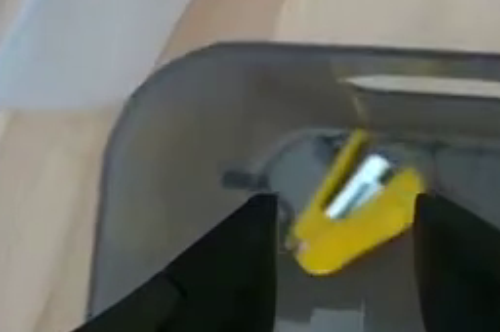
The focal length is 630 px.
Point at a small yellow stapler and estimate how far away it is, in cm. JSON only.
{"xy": [360, 211], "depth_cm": 17.4}
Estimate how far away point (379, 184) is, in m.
0.176
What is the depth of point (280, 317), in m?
0.190
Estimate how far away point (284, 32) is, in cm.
19.9
